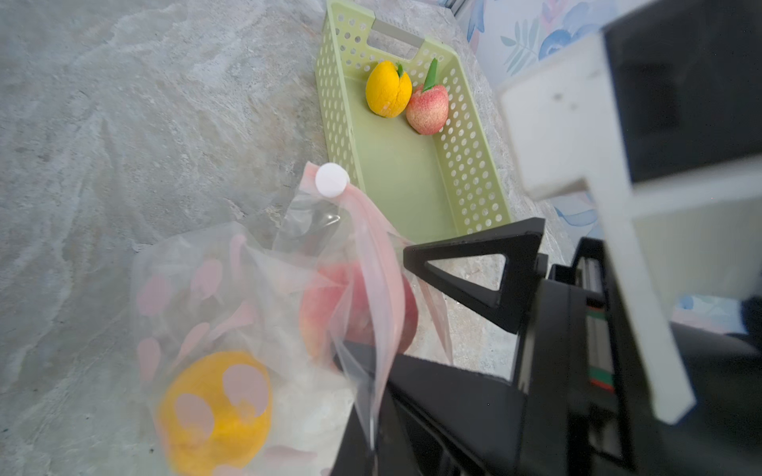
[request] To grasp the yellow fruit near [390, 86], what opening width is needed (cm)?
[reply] Something like 6.3 centimeters.
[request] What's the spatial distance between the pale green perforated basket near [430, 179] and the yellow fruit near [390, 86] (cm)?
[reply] Best guess: 13.5 centimeters.
